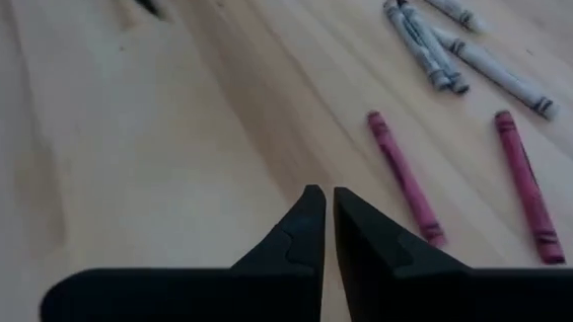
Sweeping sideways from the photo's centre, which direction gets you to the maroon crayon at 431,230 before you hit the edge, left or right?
right
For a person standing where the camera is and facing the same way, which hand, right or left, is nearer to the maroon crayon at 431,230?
right
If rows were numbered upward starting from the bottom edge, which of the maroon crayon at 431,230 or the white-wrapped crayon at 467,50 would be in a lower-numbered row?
the maroon crayon
